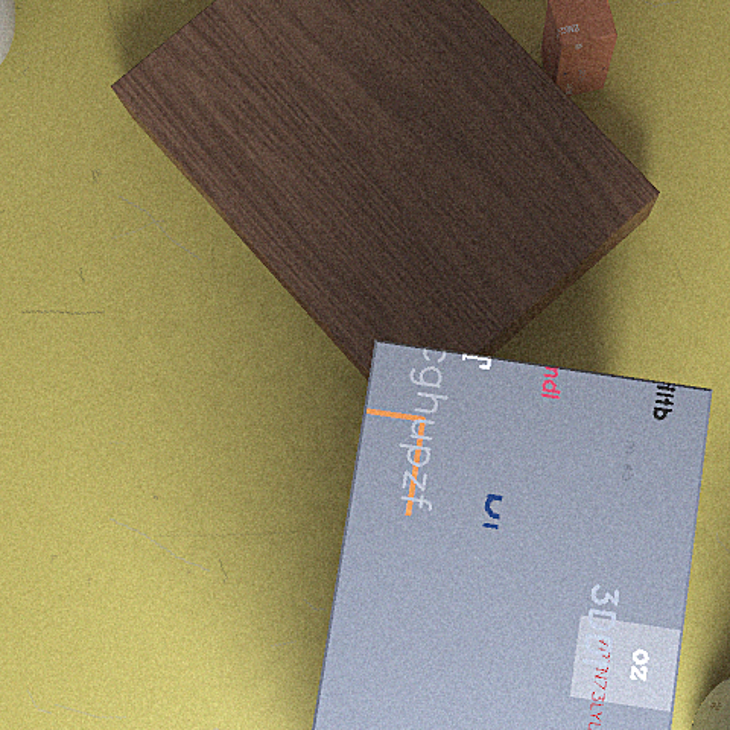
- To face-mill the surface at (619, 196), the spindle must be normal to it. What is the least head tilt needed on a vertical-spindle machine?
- 0°
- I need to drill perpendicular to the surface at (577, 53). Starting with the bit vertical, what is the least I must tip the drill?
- 90°
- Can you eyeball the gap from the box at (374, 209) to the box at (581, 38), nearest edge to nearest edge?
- 0.5 cm
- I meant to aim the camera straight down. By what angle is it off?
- 10°
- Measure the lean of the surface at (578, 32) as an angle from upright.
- 89°
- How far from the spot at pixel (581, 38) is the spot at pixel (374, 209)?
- 10.6 cm
